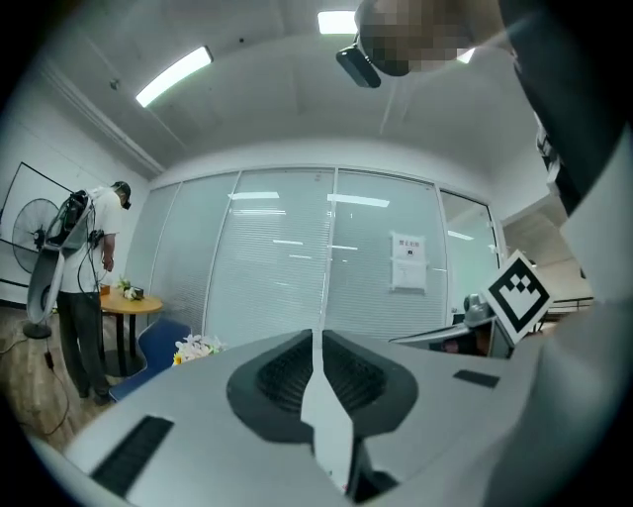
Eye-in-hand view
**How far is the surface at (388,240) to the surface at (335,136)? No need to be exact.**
About 1.6 m apart.

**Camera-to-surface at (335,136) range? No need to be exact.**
Its depth is about 1.7 m.

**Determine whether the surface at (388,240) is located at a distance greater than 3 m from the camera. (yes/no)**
No

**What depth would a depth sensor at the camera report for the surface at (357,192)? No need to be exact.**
Approximately 1.4 m.

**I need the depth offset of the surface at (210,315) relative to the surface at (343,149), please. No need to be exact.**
Depth difference is -0.3 m.

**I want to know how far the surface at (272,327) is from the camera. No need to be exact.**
Maybe 1.2 m.

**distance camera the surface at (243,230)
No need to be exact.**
Around 1.5 m.

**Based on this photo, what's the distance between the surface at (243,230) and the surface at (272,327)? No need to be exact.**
Looks like 1.0 m.

